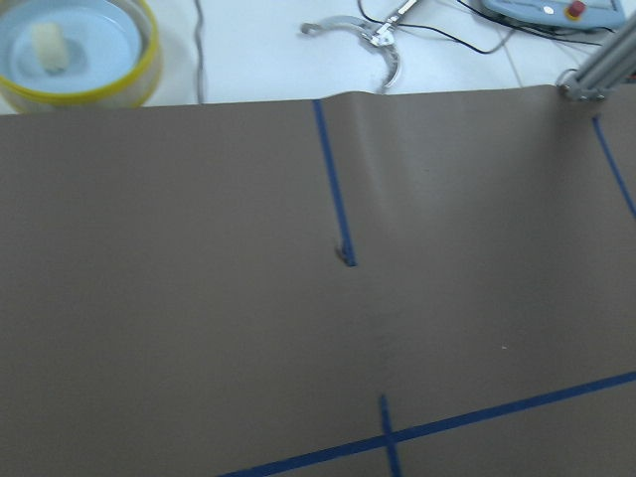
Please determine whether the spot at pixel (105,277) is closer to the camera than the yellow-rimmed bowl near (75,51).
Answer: Yes.
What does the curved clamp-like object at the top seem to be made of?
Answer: metal
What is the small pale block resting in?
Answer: the round yellow-rimmed container
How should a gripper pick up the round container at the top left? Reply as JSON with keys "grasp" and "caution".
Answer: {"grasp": "pinch the rim from above", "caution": "keep it level so the contents don't fall out"}
